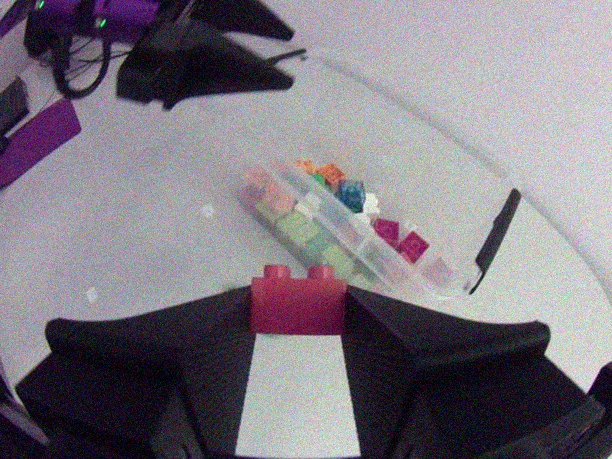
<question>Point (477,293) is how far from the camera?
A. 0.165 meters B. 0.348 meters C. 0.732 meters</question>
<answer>B</answer>
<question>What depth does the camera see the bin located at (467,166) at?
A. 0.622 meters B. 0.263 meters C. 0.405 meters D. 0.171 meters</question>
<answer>B</answer>
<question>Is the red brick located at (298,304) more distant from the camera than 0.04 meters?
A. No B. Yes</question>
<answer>B</answer>
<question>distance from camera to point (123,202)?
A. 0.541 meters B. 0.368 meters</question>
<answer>B</answer>
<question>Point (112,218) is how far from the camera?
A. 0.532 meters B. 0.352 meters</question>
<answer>B</answer>
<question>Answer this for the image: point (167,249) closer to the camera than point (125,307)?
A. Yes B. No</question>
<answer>B</answer>
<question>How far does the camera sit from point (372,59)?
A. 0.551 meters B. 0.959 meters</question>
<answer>A</answer>
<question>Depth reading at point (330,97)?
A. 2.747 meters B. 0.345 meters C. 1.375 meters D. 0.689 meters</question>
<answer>B</answer>
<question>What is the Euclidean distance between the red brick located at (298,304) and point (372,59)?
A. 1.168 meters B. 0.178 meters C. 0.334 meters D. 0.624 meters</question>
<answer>D</answer>
